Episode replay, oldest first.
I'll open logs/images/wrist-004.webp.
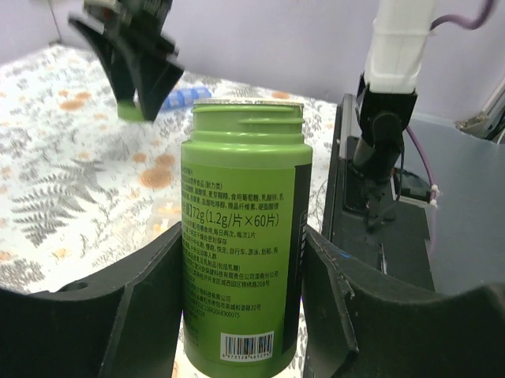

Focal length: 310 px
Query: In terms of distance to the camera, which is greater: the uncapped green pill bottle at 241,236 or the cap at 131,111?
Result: cap
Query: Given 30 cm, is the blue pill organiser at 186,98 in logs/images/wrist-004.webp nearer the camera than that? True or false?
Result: false
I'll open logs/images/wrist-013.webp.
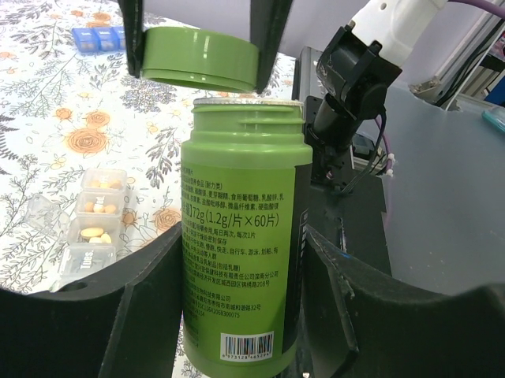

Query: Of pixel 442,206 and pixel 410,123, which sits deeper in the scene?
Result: pixel 410,123
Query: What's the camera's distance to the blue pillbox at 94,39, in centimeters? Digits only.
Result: 45.7
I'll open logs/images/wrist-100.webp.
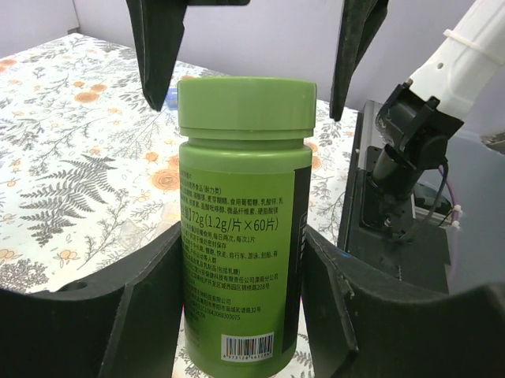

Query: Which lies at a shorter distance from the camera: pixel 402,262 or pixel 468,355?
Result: pixel 468,355
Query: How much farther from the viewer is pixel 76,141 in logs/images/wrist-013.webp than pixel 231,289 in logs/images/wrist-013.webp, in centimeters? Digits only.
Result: 24.4
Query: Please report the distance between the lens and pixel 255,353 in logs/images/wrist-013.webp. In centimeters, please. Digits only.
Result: 11.0
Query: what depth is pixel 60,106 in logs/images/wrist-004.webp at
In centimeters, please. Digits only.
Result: 54.9
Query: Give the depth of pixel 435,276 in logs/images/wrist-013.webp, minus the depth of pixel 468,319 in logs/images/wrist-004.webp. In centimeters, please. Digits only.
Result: 30.9
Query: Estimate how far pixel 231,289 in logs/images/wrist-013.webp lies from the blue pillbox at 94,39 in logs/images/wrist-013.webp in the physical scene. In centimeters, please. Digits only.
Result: 49.2
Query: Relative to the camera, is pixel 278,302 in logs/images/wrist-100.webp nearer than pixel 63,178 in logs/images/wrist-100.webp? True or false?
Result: true
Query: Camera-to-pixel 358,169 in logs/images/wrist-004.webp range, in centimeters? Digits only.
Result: 47.0
